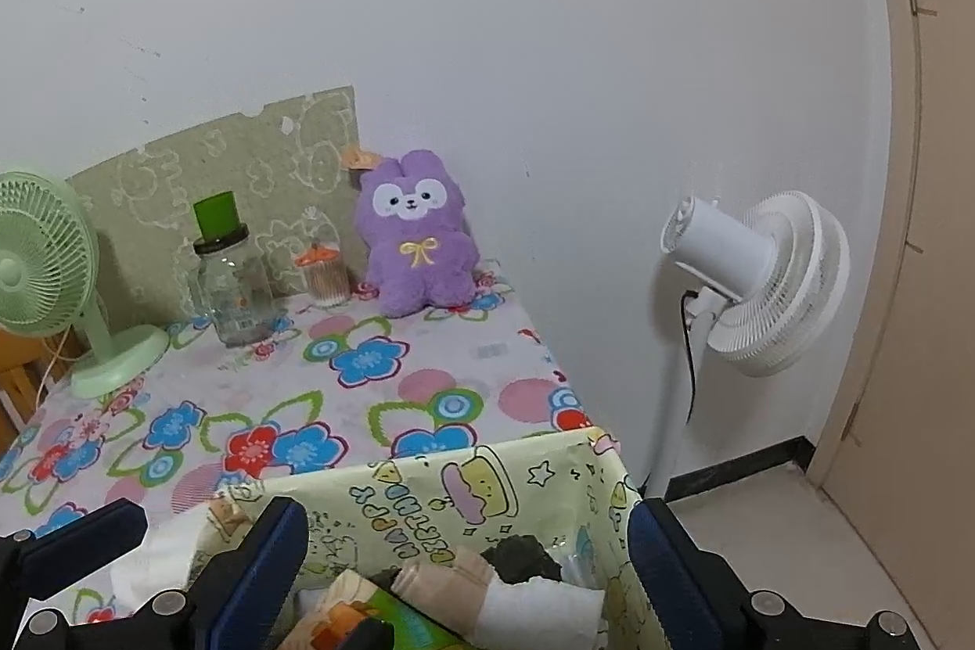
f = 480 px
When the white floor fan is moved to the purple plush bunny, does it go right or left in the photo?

left

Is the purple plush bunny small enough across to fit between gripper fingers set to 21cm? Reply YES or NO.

YES

